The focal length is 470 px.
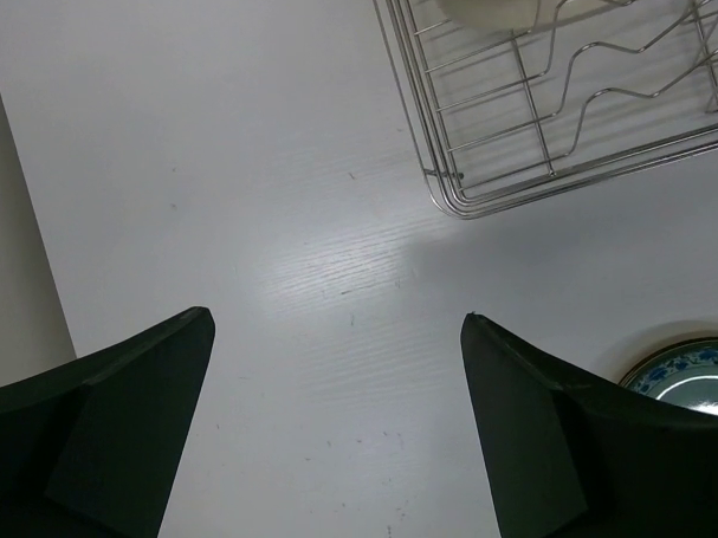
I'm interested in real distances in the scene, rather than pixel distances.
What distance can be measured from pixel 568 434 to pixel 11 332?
1.672 ft

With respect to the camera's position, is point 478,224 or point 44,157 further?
point 44,157

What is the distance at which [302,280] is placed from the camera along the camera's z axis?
0.399m

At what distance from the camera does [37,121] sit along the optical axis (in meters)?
0.446

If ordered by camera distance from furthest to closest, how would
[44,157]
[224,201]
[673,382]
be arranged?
[44,157] > [224,201] > [673,382]

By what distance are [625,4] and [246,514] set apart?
0.520 m

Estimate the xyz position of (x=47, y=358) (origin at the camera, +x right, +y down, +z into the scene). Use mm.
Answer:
(-313, 90, 458)

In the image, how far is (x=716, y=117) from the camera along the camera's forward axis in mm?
321

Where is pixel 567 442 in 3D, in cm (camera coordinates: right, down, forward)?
(3.4, 2.9, 7.6)

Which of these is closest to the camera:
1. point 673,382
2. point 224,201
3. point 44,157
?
point 673,382

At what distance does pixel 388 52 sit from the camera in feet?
1.202

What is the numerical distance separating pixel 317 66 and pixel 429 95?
0.096 m

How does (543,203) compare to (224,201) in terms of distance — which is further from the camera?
(224,201)

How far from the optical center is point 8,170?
1.526 feet

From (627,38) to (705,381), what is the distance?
0.816ft

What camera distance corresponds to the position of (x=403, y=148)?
0.370 meters

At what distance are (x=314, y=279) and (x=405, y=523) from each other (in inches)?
8.81

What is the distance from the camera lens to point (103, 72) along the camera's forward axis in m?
0.425

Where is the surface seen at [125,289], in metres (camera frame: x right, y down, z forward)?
(-0.223, 0.019, 0.439)

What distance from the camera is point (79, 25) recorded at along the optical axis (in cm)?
42.6

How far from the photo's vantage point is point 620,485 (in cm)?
6.1

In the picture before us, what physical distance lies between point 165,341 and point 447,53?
1.064 feet

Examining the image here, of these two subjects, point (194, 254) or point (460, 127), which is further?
point (194, 254)
